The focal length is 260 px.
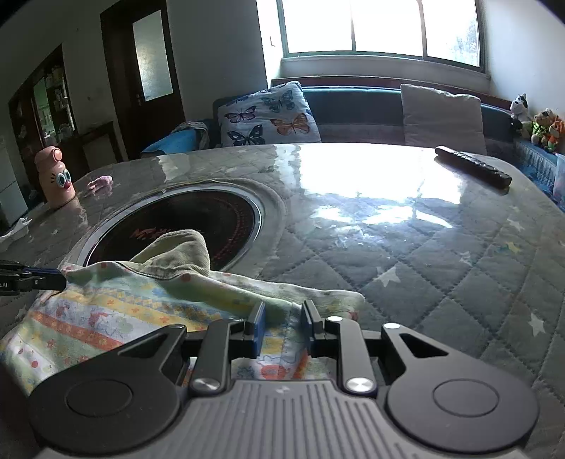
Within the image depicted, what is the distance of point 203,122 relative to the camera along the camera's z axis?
1.75 meters

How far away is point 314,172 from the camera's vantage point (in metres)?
0.40

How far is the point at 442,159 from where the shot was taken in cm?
41.9

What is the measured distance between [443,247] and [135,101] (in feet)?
10.13

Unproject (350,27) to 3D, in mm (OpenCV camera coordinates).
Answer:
(653, -2089, 1811)

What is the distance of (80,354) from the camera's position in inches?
5.23

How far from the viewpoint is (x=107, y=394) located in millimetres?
44

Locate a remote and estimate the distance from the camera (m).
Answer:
(473, 171), 0.361 m

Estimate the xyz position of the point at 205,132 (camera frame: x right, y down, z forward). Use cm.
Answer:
(-53.2, -76.8, 163.5)

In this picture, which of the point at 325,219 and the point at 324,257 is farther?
the point at 325,219

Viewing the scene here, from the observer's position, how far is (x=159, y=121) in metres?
2.30

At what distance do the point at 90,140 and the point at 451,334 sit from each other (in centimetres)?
333.3

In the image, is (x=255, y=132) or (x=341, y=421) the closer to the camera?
(x=341, y=421)

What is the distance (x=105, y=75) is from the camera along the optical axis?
71.40 inches

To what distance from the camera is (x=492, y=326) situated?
14.2 centimetres

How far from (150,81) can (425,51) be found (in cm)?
280.4

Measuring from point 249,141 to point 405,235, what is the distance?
4.699 ft
